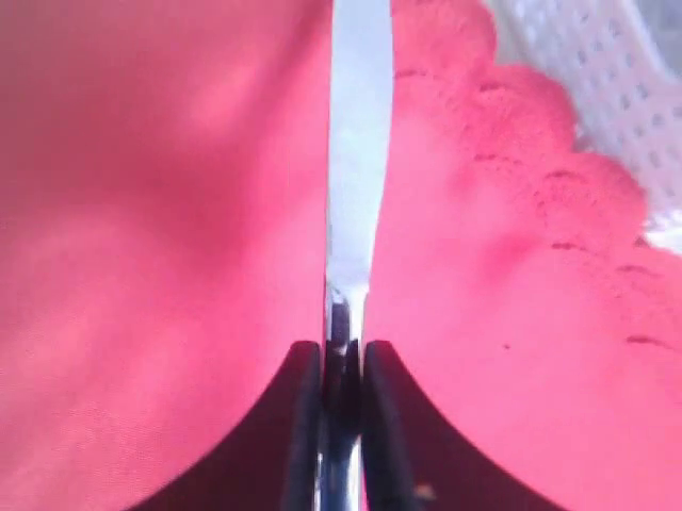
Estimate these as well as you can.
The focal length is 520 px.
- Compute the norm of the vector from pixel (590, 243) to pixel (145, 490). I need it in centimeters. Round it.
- Approximately 15 cm
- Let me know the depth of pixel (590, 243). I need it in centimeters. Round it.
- Approximately 16 cm
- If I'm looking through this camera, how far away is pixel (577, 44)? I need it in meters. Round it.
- Approximately 0.16 m
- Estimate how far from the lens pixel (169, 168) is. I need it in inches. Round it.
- Approximately 6 in
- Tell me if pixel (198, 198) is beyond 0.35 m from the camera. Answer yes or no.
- No
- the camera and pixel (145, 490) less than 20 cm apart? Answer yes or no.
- Yes
